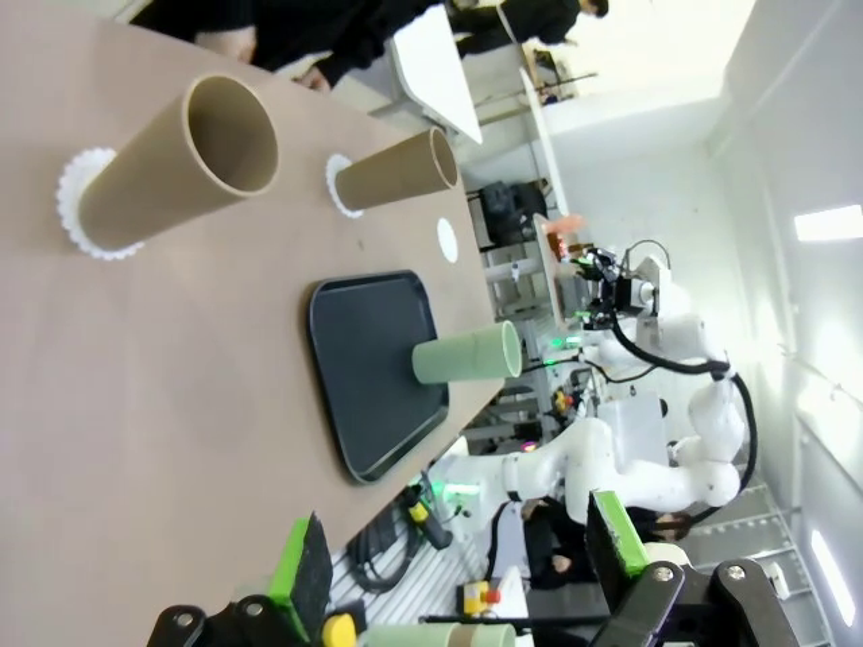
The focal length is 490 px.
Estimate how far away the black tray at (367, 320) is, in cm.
69.2
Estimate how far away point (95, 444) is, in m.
0.29
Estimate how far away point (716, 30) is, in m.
3.35
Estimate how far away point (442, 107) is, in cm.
123.3
